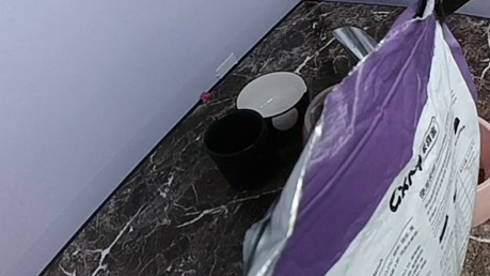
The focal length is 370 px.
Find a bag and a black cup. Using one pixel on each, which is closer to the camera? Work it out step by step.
Bag: at (354, 256), depth ≈ 12.4 cm
Black cup: at (224, 142), depth ≈ 53.9 cm
Comparison: 12.4 < 53.9
Answer: bag
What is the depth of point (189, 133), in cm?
67.4
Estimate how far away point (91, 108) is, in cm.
59.5
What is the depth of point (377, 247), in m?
0.132
